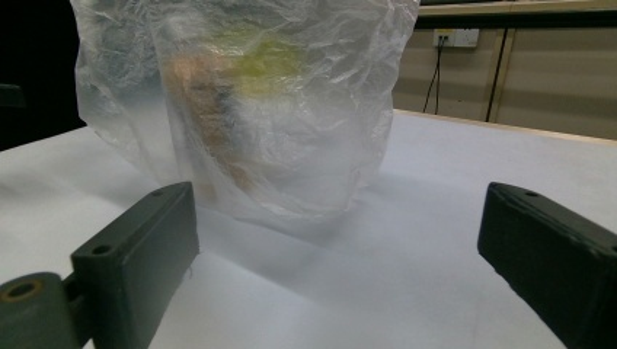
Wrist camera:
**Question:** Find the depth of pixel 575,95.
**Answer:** 1250 mm

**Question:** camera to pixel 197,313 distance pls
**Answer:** 197 mm

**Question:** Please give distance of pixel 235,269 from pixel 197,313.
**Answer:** 39 mm

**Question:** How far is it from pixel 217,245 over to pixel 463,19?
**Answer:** 1054 mm

